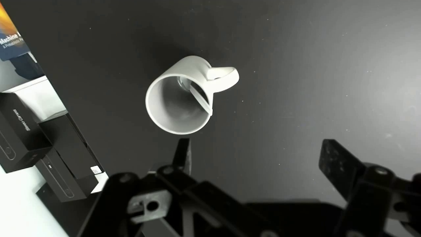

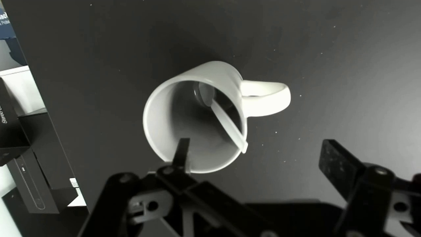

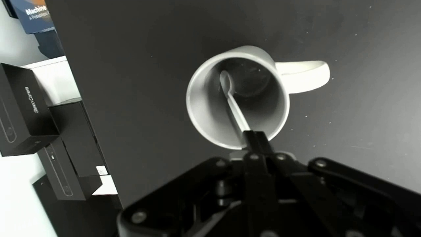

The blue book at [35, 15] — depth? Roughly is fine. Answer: roughly 0.61m
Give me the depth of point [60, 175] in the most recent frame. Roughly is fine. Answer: roughly 0.66m
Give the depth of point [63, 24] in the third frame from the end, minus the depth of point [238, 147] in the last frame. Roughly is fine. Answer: 0.19m
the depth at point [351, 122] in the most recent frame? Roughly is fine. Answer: roughly 0.31m
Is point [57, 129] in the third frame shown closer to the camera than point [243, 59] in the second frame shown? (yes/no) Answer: no
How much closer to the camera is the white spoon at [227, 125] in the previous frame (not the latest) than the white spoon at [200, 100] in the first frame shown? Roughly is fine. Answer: 0.11m
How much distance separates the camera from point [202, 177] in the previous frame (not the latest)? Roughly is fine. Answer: roughly 0.37m
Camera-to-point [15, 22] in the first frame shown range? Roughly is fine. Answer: roughly 0.40m
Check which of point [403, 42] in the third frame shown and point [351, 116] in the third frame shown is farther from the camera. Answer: point [351, 116] in the third frame shown
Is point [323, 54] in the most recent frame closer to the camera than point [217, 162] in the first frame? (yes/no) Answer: yes
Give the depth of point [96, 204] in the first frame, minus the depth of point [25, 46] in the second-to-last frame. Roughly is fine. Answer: -0.24m
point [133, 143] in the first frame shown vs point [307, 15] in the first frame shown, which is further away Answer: point [133, 143] in the first frame shown
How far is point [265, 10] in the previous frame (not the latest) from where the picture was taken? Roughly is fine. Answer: roughly 0.27m
